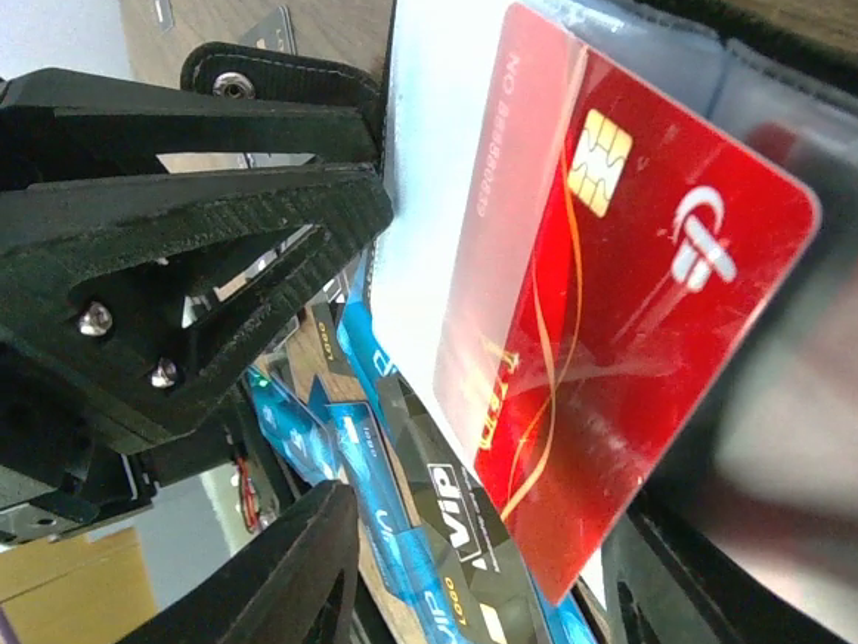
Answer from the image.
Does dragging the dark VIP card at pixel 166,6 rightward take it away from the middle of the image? no
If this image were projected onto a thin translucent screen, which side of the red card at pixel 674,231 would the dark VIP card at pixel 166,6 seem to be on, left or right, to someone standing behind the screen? right
